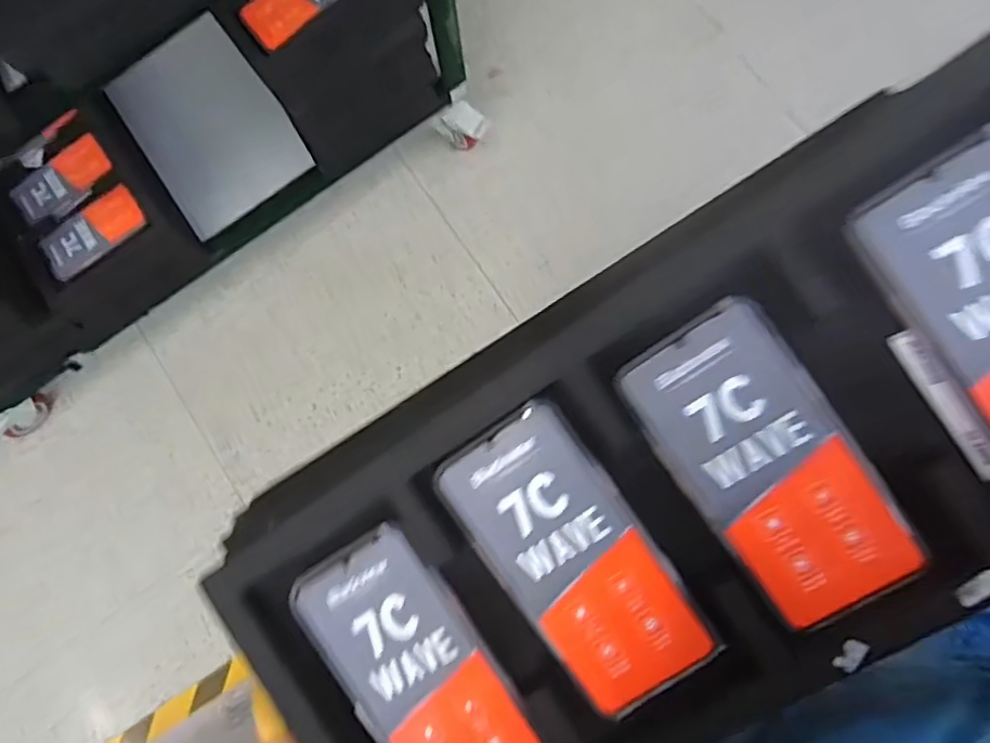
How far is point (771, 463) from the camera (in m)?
0.327
